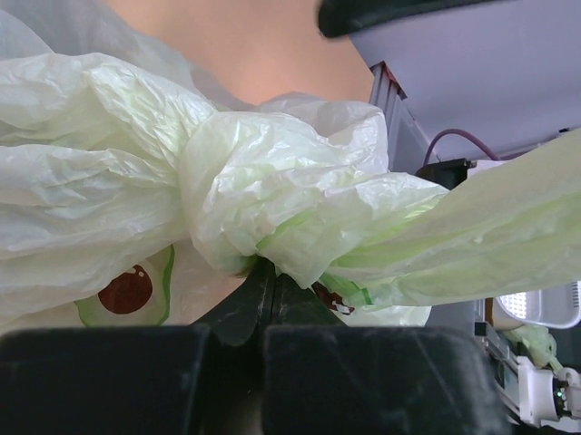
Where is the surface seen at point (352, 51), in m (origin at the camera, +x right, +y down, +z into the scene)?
(0.094, -0.271, 0.557)

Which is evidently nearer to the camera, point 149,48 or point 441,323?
point 149,48

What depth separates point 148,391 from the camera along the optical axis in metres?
0.031

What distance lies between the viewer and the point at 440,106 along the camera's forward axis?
0.665 metres

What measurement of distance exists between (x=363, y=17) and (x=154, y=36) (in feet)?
0.811

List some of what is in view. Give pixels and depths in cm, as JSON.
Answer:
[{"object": "tight bunched knot", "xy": [259, 194], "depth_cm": 11.6}]

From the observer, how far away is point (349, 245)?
11.1 centimetres

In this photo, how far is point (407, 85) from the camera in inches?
25.23

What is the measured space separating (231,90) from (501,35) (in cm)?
43.4

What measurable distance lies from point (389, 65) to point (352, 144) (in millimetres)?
531

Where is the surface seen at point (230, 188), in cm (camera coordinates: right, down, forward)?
(-2.1, -1.1, 11.8)

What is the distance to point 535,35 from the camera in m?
0.512

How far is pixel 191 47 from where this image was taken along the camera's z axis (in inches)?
12.55

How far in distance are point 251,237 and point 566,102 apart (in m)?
0.709

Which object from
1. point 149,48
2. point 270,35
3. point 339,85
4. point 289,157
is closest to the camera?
point 289,157

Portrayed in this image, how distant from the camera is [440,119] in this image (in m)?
0.691

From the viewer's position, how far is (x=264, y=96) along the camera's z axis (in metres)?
0.386

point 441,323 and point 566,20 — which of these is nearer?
point 566,20
